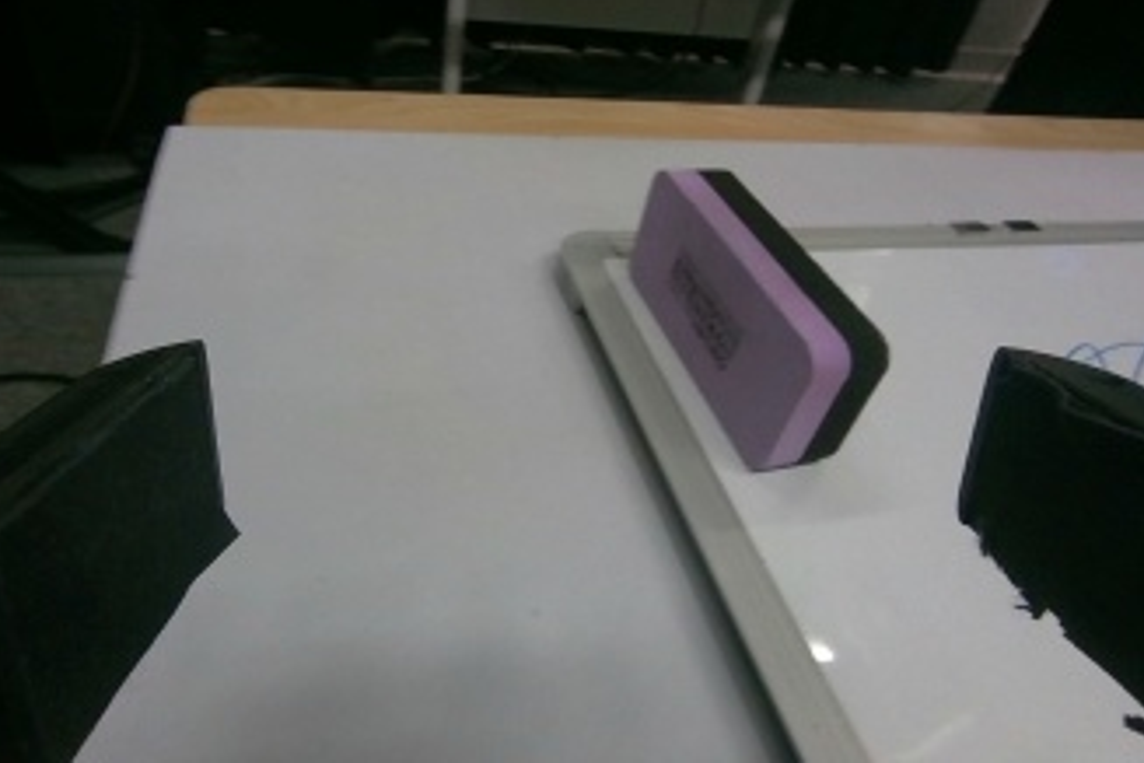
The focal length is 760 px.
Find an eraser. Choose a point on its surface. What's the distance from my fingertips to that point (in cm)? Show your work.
Where the fingertips would meet: pixel (582, 394), depth: about 11.4 cm
Eraser: pixel (757, 316), depth: about 23.1 cm
Forward = object depth - fingertip depth = 23.1 - 11.4 = 11.7 cm
Right of the fingertips: about 6.3 cm
Down from the fingertips: about -1.6 cm
Straight-line distance = sqrt(forward^2 + right^2 + down^2) = sqrt(11.7^2 + 6.3^2 + (-1.6)^2) = 13.4 cm
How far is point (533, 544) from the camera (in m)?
0.22
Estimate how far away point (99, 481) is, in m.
0.07
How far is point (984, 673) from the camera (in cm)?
19.8
